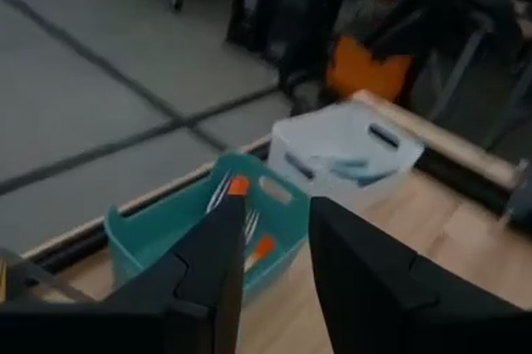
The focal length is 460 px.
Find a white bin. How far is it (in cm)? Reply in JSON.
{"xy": [342, 153], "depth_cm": 72.1}
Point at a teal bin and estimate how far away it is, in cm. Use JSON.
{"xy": [143, 234], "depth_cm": 47.2}
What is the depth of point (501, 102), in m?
3.069
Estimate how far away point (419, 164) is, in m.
0.751
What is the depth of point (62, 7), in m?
3.301
